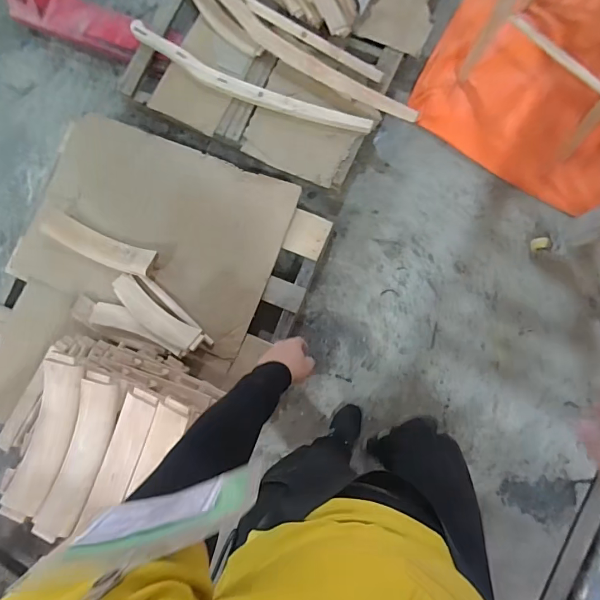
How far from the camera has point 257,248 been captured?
4.399 ft

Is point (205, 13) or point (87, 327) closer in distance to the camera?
point (87, 327)

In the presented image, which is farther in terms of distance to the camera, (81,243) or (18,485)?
(81,243)

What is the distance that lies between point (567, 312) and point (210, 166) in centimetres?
128.0

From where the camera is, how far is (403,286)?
54.69 inches

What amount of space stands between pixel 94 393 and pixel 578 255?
1512 millimetres

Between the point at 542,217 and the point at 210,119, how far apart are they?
1.22 metres

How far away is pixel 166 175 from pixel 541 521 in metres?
1.61

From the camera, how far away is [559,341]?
1.34 meters

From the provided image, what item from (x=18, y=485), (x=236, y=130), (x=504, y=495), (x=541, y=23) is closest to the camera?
(x=18, y=485)

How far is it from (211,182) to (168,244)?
10.02 inches

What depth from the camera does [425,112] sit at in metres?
1.47

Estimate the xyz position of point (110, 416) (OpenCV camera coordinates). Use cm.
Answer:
(-44.9, 27.6, 96.6)

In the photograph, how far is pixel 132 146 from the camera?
1.40 metres

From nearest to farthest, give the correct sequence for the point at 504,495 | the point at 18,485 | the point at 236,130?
the point at 18,485 < the point at 504,495 < the point at 236,130

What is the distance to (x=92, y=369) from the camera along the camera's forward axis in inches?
38.73

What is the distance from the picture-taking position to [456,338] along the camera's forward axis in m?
1.35

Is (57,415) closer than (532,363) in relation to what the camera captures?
Yes

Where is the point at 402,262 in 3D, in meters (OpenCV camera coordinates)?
(0.355, -0.131, 1.413)

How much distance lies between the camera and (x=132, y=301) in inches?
51.97

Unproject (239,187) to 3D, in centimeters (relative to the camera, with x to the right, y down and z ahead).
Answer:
(-20.1, -37.7, 136.5)

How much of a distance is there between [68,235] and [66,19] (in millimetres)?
943

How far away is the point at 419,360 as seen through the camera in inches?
53.25
